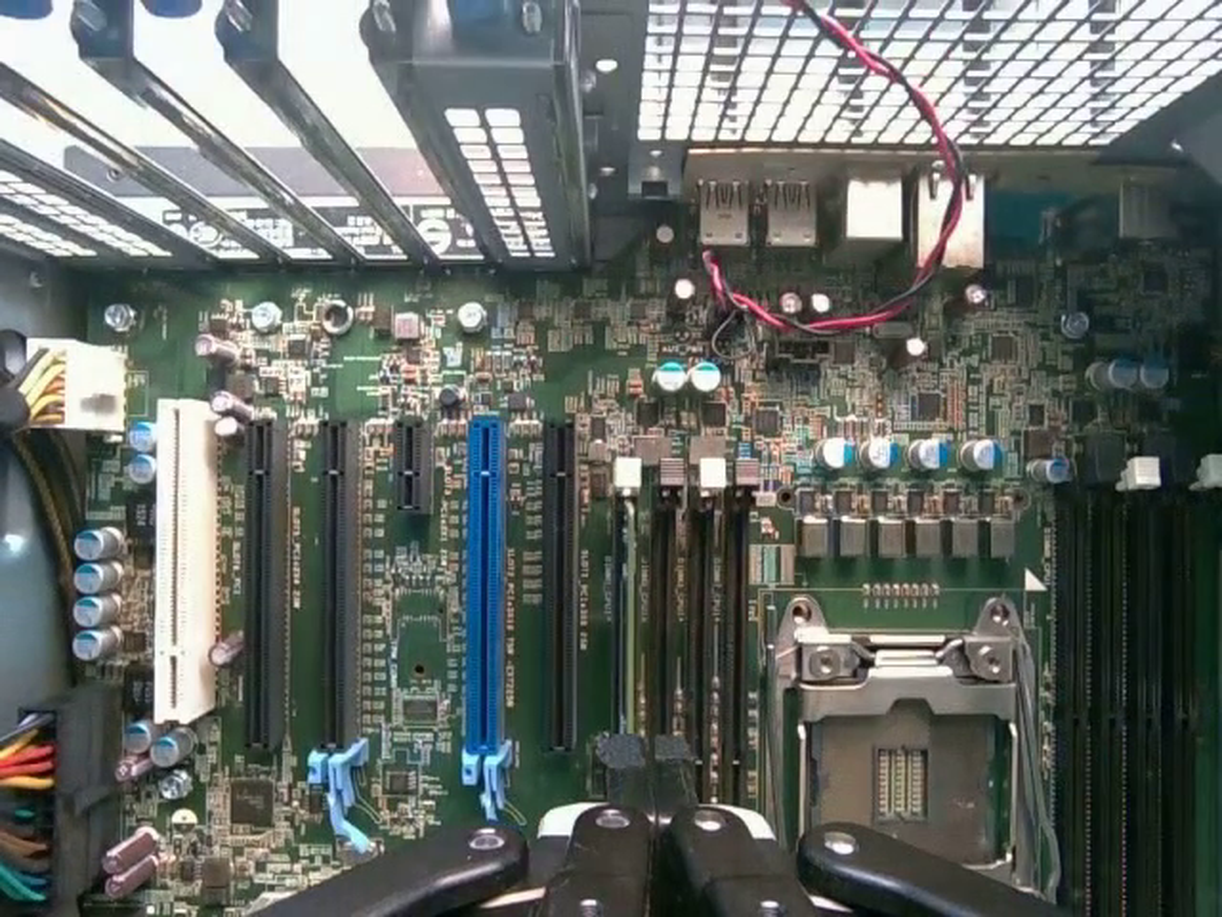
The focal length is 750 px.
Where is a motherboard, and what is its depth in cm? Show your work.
Pixel: (499, 526)
Endpoints: (122, 580), (1057, 551)
Apparent size = √((1057 - 122)² + (580 - 551)²) = 935 px
True size ≈ 26.7 cm
Distance = focal length × true size / apparent size = 750 × 26.7 / 935 = 21.4 cm
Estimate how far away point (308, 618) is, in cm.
21.2
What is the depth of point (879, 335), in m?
0.21
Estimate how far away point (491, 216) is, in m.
0.17
